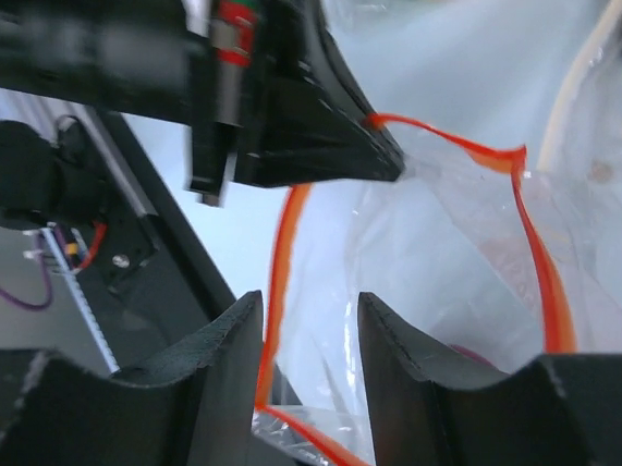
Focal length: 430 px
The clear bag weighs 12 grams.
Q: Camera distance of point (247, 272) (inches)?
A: Roughly 15.9 in
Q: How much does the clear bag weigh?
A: The clear bag weighs 12 grams.
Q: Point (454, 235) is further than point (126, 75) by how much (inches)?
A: Roughly 8.2 in
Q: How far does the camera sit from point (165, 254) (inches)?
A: Roughly 16.4 in
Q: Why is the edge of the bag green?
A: It's orange, not green.
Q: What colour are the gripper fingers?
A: The gripper fingers are black.
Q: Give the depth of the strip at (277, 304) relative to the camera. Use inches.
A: Roughly 15.4 in
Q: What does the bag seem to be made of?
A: Clear, thin plastic
